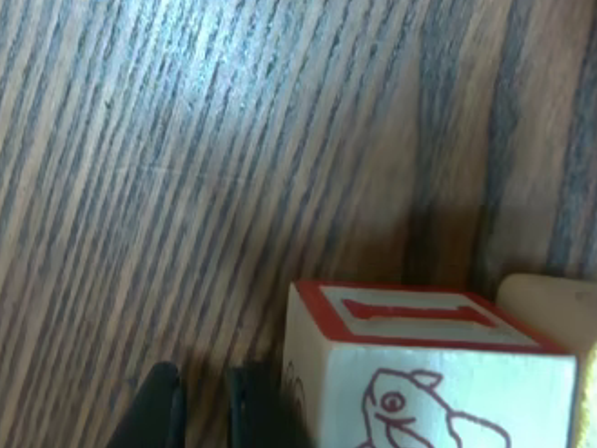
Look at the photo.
(1) how far away is the spot at pixel (191, 91) from the camera in this shot
Measure in cm. Roughly is fine. Spell it out.
Solution: Ten centimetres
(2) How far off is the spot at pixel (97, 182) from whoever took this picture? Measure in cm. Roughly is fine. Spell it out.
Solution: Ten centimetres
(3) Quick one: depth of the spot at pixel (245, 71)? Measure in cm. Roughly is fine. Spell it out.
Solution: Ten centimetres
(4) what is distance of the spot at pixel (49, 265) to the camera
Measure in cm. Roughly is fine. Spell it out.
Solution: Ten centimetres
(5) How far is the spot at pixel (97, 182) to the spot at pixel (245, 71)? Measure in cm. Roughly is fine. Spell it out.
Solution: Three centimetres
(6) i need the depth for the spot at pixel (356, 260)
Measure in cm. Roughly is fine. Spell it out.
Solution: Ten centimetres
